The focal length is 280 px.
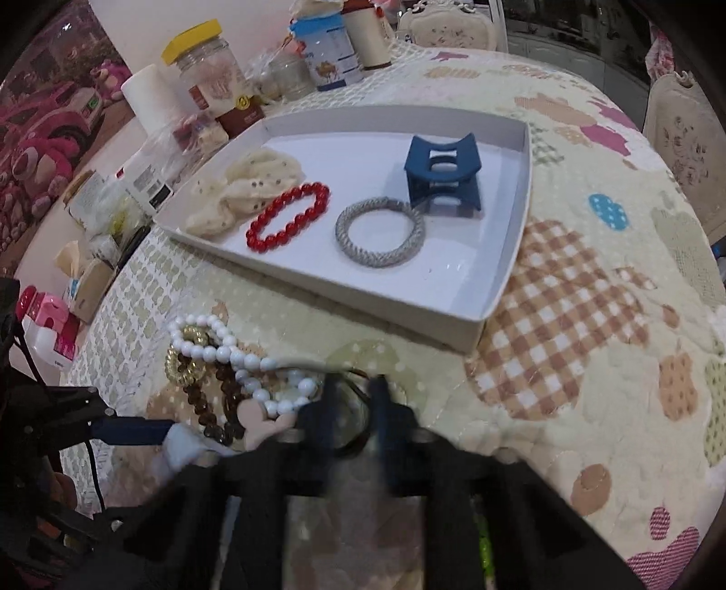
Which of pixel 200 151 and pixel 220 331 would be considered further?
pixel 200 151

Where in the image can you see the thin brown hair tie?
(359,377)

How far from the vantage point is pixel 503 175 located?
17.5cm

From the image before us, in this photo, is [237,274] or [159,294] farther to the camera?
[159,294]

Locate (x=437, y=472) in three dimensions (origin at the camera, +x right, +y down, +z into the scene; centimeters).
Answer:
(2.3, 4.3, 6.3)

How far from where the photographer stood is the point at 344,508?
10.4 cm

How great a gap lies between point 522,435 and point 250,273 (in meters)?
0.198

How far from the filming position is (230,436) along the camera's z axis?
132 mm

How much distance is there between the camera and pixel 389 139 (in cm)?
23.8

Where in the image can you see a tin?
(327,50)

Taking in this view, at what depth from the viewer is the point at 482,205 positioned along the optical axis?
0.165 m

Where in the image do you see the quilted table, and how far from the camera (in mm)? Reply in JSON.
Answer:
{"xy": [567, 363], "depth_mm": 105}

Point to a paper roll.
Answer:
(150, 100)

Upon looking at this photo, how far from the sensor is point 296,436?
8.2 centimetres

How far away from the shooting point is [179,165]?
1.146 ft

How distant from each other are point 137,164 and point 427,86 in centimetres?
44.5

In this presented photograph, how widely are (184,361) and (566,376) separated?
226 millimetres

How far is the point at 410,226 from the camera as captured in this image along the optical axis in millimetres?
170

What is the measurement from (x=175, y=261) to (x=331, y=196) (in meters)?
0.173

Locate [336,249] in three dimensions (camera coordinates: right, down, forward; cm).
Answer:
(-0.9, -4.0, 17.8)

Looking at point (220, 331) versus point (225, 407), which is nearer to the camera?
point (225, 407)
